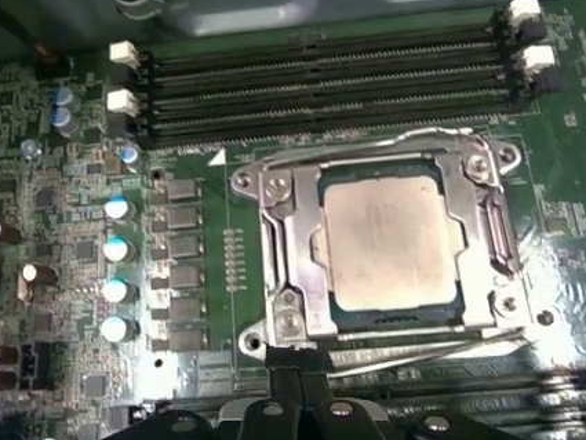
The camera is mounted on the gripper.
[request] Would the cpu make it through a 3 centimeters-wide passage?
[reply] Nope
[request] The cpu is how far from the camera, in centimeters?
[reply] 18.1 centimeters
